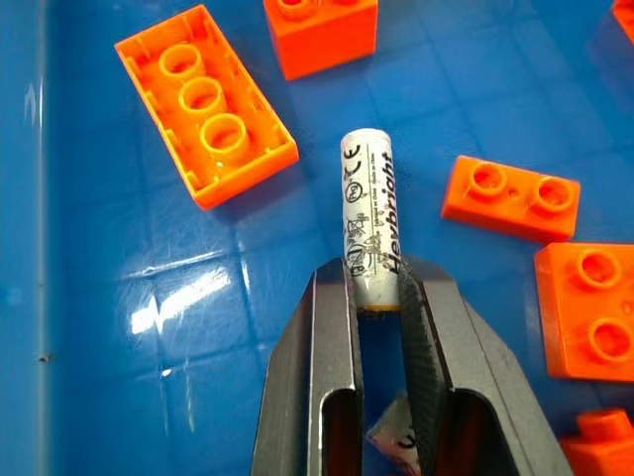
Question: Tell me how wide the battery is.
Answer: 1.5 cm

